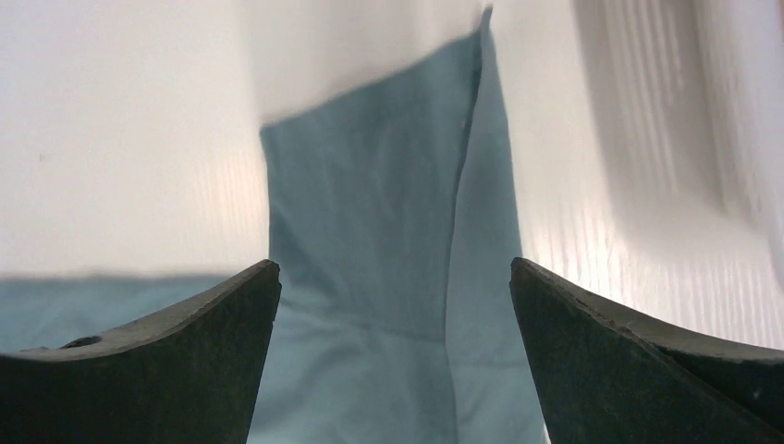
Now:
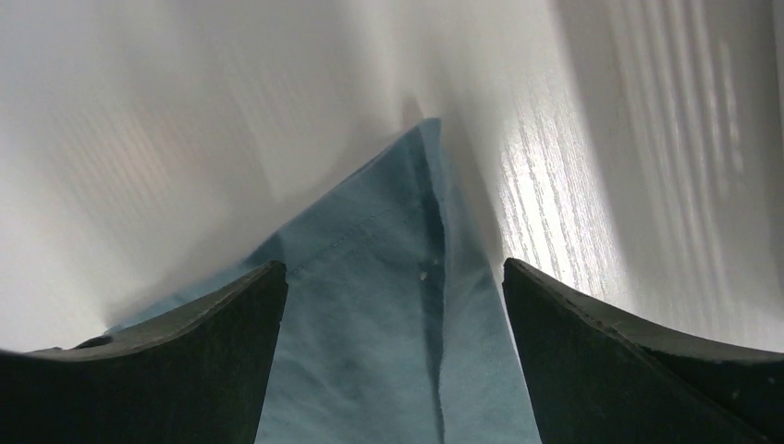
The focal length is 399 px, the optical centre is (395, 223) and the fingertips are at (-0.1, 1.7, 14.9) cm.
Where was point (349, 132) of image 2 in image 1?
[443, 28]
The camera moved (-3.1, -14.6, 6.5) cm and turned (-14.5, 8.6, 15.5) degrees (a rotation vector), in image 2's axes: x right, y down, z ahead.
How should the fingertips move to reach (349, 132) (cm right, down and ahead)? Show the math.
In image 1: (443, 28)
Lens distortion: small
Corrected for the turn = (443, 28) rotated by (14.5, -8.6, -15.5) degrees = (307, -117)
Disparity in y = -117 − 132 = -249 px
Pixels from centre = -117 − 223 = -340 px
Depth = (focal length × move down − pixels from centre × move ahead) / disparity = (399 × (-14.6) − (-340) × 6.5) / (-249) = (-5825.4 − (-2210)) / (-249) = -3615.4 / (-249) = 14.5 cm
Right of the camera = (x − centre x) × depth / focal length = (349 − 395) × 14.5 / 399 = -1.7 cm
Down from the camera = (y − centre y) × depth / focal length = (132 − 223) × 14.5 / 399 = -3.3 cm
From the fingertips = (right, down, depth) − fingertips = (-1.7, -3.3, 14.5) − (-0.1, 1.7, 14.9) = (-1.6, -5.0, -0.4) cm
Would the fingertips close on that exact spot? no
